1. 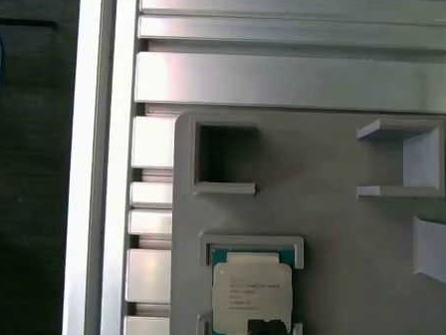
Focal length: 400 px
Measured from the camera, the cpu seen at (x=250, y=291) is 0.212 m away.
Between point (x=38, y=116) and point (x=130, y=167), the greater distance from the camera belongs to point (x=38, y=116).
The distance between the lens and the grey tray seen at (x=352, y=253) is 0.224 m.
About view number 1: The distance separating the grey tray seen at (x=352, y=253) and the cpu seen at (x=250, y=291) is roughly 0.064 m.
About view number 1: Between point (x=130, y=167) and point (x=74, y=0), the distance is 1.064 m.
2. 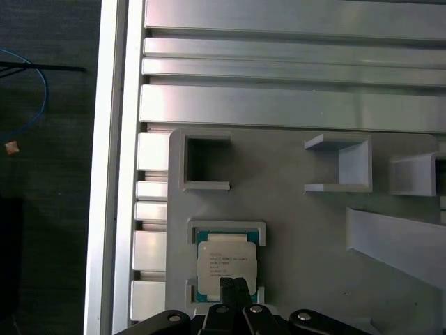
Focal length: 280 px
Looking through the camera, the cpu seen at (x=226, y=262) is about 0.199 m away.
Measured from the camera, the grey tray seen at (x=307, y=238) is 0.216 m away.
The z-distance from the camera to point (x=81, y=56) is 1.082 m.
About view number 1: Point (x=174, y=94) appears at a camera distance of 0.241 m.
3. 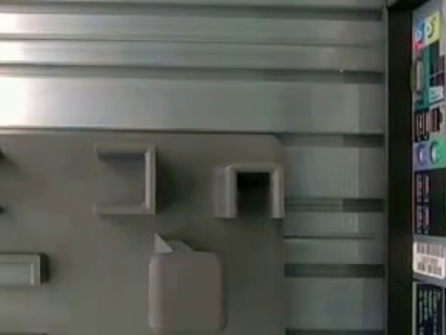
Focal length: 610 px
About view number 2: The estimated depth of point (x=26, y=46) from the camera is 1.086 m.
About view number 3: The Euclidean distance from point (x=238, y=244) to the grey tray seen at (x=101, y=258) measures 0.082 m.
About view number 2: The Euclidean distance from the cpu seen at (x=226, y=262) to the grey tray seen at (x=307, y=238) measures 0.066 m.
